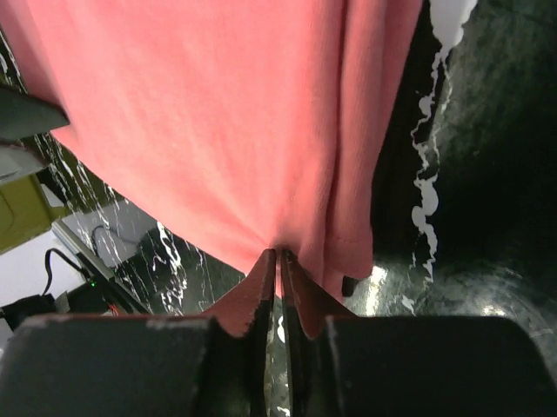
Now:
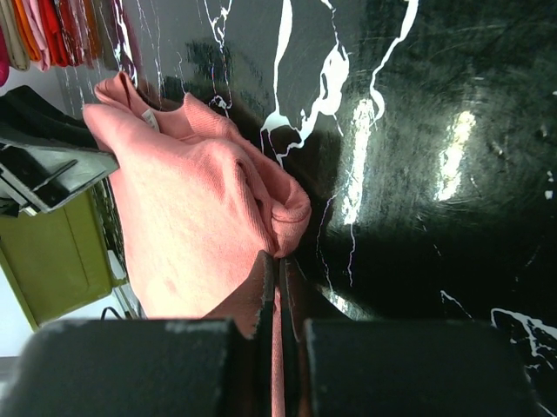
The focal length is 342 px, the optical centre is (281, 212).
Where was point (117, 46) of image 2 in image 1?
out of view
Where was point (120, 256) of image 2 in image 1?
[51, 167]
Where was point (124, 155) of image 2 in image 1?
out of view
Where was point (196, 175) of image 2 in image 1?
out of view
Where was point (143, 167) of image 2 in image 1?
out of view
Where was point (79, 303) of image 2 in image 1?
[5, 242]
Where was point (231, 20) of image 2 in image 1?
out of view
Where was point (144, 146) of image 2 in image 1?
out of view
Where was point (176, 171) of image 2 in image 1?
out of view
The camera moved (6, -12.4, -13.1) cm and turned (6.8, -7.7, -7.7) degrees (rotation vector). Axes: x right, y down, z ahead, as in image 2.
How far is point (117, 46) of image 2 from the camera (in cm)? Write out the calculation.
Same point in image 1: out of view, so can't triangulate
Depth by eye ≈ 27.6 cm
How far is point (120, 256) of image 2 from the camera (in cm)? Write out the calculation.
Same point in image 1: (51, 167)
Lens distortion: small
Without the rotation = (51, 167) rotated by (-6.8, 7.7, 7.7) degrees = (119, 185)
Disparity in y = 185 - 256 = -71 px
Pixels from centre = 185 - 212 = -27 px
Depth = (focal length · move down - pixels from centre · move ahead) / disparity = (342 · (-12.4) - (-27) · (-13.1)) / (-71) = (-4240.8 - 353.7) / (-71) = -4594.5 / (-71) = 64.7 cm
